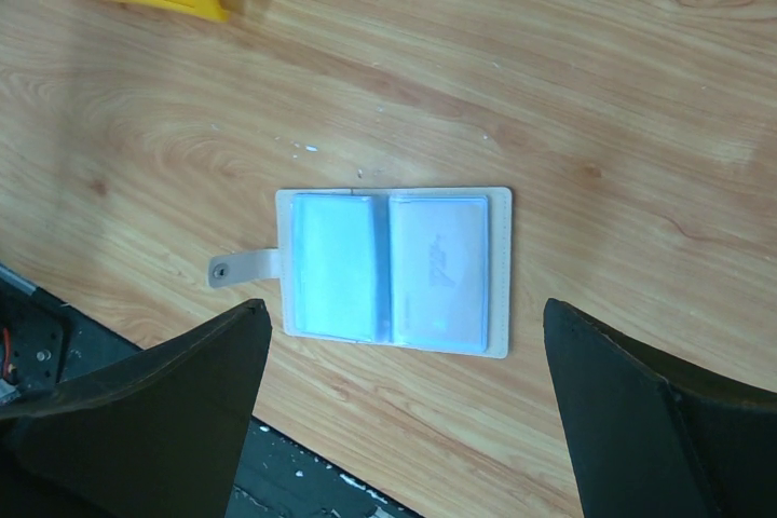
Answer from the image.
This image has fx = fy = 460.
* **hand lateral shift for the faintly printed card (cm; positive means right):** +3
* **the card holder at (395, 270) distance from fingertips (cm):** 15
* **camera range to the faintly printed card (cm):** 29
